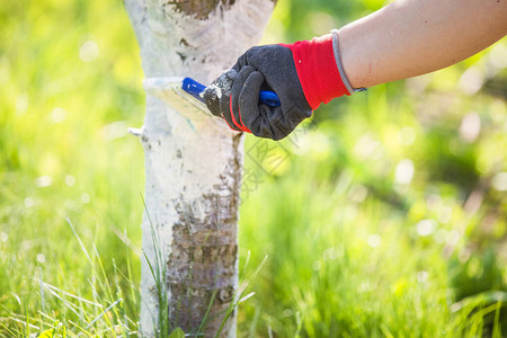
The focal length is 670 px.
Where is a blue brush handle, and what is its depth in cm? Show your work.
Pixel: (199, 89)
Edges: (181, 86), (278, 99)
Size in the image = sqrt((278 - 181)^2 + (99 - 86)^2) = 98 px
Physical size ≈ 11.6 cm
Depth = focal length * physical size / size in the image = 670 * 11.6 / 98 = 79.3 cm
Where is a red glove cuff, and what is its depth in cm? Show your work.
Pixel: (318, 70)
Edges: (308, 41), (328, 101)
Size in the image = sqrt((328 - 308)^2 + (101 - 41)^2) = 63 px
Physical size ≈ 7.2 cm
Depth = focal length * physical size / size in the image = 670 * 7.2 / 63 = 76.6 cm
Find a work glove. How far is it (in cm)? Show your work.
Pixel: (283, 78)
Edges: (212, 112), (339, 62)
Size in the image = sqrt((339 - 212)^2 + (112 - 62)^2) = 136 px
Physical size ≈ 15.4 cm
Depth = focal length * physical size / size in the image = 670 * 15.4 / 136 = 75.9 cm
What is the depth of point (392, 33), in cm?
72.2
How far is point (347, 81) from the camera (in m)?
0.752
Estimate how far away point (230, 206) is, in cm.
88.8
